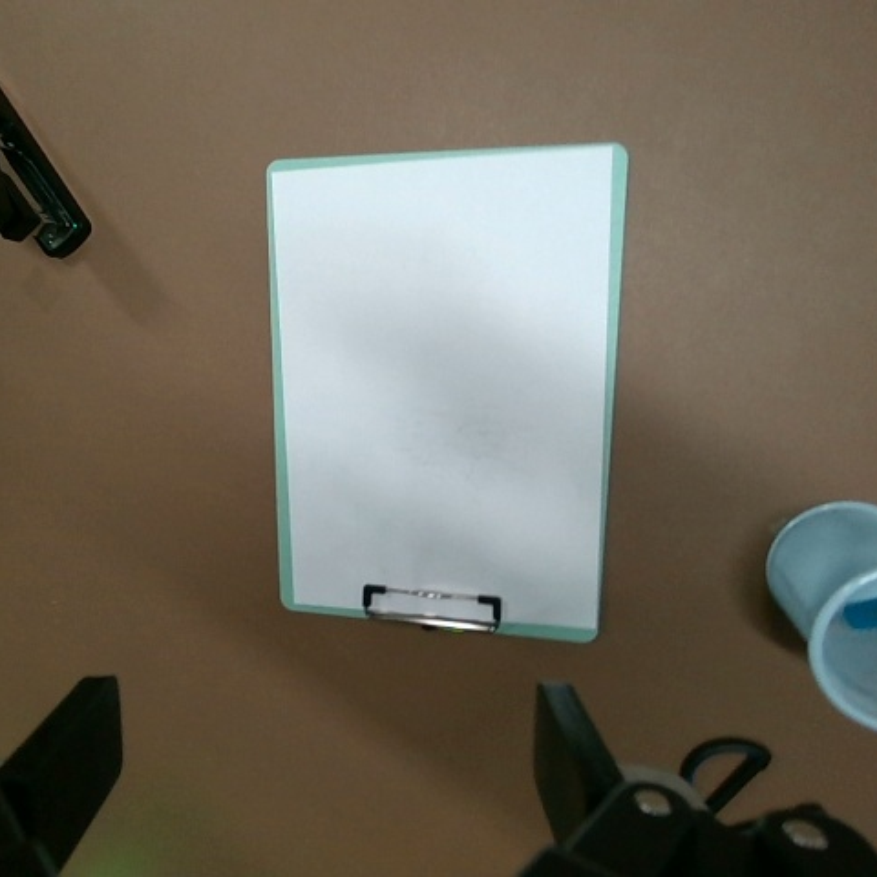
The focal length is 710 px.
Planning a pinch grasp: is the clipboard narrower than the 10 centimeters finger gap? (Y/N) N
